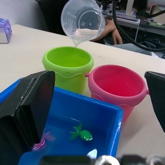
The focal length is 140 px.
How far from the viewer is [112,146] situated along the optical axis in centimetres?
15.9

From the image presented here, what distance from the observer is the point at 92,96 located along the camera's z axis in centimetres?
25.5

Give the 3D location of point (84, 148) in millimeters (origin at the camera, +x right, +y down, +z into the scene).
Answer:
(2, 106, 217)

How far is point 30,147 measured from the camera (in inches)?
2.73

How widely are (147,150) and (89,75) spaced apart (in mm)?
172

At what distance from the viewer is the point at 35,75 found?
3.15 inches

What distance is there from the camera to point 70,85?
0.282 m

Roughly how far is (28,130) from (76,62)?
289 millimetres

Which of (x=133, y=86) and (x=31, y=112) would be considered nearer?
(x=31, y=112)

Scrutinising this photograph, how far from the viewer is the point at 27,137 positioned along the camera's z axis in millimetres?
67

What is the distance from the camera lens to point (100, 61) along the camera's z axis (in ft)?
1.675

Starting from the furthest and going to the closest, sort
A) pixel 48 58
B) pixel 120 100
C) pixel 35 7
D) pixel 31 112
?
1. pixel 35 7
2. pixel 48 58
3. pixel 120 100
4. pixel 31 112

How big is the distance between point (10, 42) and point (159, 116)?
662mm

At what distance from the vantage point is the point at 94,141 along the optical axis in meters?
0.229

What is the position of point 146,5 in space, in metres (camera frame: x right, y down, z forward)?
(0.122, -0.149, 0.251)

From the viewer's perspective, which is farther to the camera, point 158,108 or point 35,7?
point 35,7

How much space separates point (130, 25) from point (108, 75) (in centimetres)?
83.5

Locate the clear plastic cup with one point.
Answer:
(82, 21)
